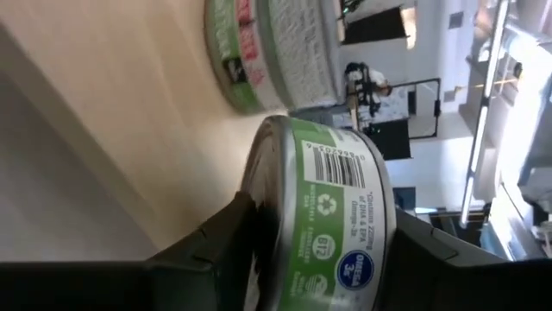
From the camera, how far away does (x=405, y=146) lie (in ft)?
11.21

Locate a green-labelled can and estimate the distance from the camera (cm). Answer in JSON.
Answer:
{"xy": [335, 215], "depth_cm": 7.3}

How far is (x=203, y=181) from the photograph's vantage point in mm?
137

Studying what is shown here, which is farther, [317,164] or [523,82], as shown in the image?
[523,82]

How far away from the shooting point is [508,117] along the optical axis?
3.19 m

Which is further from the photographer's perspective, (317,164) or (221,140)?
(221,140)

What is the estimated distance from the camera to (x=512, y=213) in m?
3.28

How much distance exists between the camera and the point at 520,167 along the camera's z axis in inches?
121.85

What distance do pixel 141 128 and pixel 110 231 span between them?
66mm

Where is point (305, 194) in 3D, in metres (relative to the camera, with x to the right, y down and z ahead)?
(0.007, 0.009, 0.073)

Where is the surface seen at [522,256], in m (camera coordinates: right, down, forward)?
(2.770, 1.110, 3.141)

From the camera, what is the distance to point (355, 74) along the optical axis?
3.18 metres

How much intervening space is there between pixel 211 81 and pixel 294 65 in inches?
1.89

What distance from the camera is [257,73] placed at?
0.484 feet

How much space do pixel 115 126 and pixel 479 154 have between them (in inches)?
170.10

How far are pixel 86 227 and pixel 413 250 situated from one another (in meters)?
0.13

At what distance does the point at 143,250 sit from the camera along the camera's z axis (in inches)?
6.11

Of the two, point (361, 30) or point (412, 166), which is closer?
point (361, 30)
